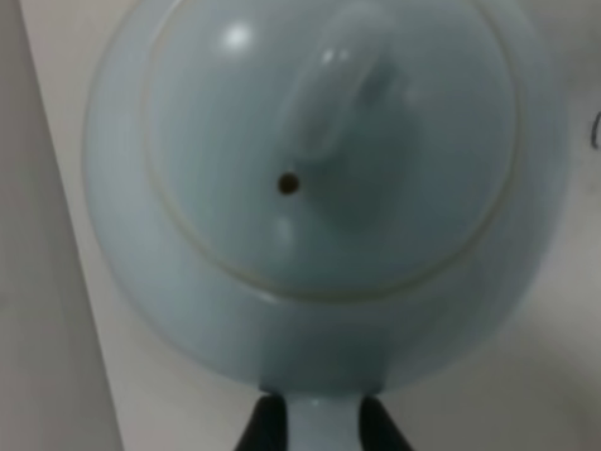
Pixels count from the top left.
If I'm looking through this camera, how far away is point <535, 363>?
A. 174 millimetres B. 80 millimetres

A

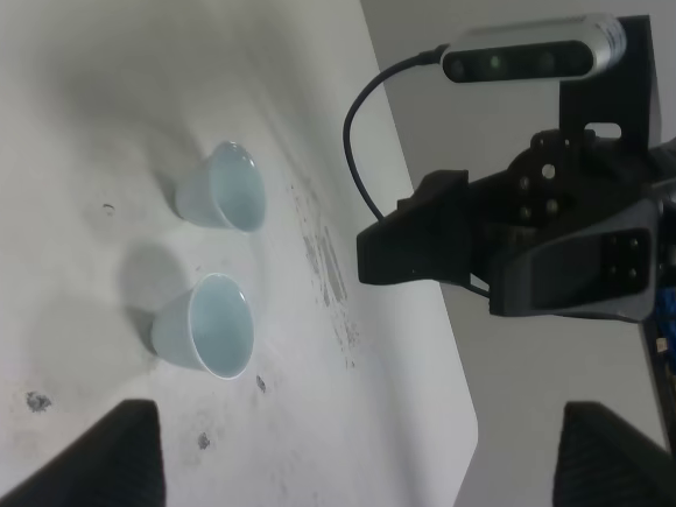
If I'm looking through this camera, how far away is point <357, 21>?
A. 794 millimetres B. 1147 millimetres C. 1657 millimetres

A

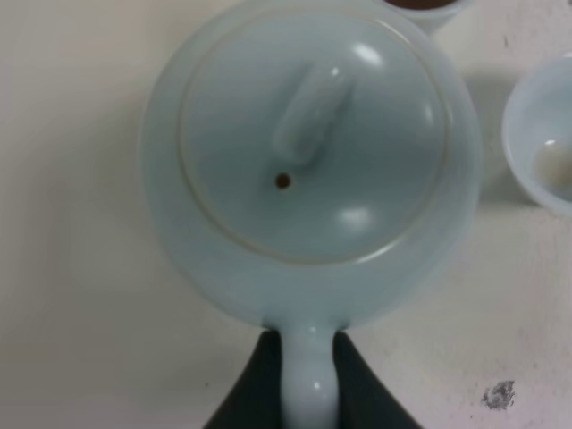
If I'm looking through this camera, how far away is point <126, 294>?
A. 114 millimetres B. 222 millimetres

B

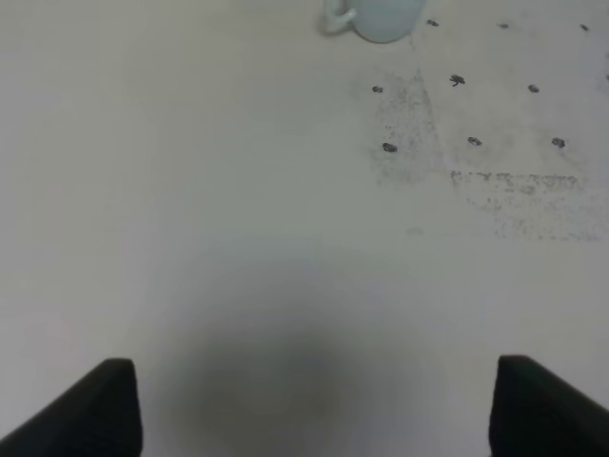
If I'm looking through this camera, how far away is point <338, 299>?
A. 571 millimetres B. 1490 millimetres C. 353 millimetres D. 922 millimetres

C

